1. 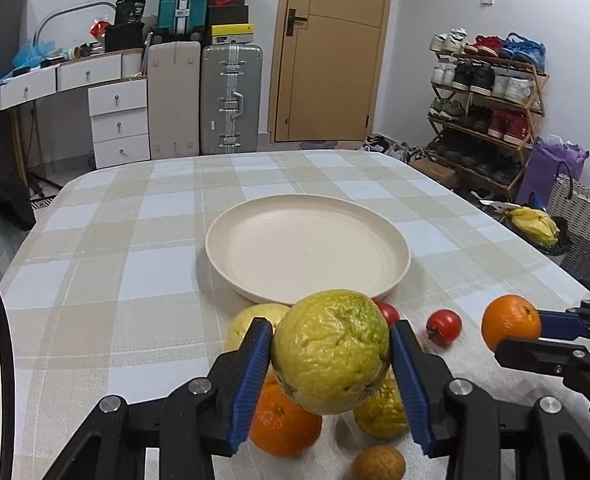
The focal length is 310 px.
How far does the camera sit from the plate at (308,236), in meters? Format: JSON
{"result_m": 0.41}
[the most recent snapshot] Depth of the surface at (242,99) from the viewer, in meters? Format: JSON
{"result_m": 2.03}
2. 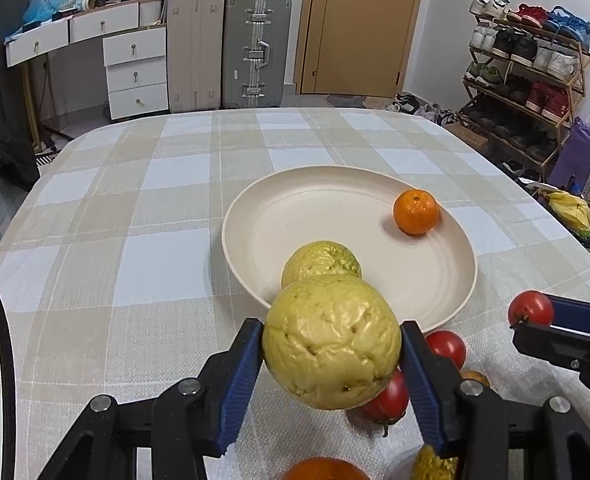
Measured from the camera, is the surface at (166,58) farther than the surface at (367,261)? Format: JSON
{"result": true}
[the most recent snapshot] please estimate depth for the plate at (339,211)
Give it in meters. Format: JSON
{"result_m": 0.34}
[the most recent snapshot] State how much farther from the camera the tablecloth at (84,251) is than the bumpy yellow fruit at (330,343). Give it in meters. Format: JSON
{"result_m": 0.18}
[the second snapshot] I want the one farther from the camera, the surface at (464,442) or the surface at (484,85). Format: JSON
{"result": "surface at (484,85)"}
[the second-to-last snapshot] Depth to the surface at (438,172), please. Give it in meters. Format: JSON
{"result_m": 1.89}
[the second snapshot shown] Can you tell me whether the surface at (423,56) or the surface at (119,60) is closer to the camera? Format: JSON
{"result": "surface at (119,60)"}
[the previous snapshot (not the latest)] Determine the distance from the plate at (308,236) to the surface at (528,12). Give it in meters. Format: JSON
{"result_m": 2.25}
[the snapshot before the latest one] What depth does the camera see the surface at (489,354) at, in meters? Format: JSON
{"result_m": 0.25}
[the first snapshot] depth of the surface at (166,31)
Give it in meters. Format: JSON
{"result_m": 1.63}
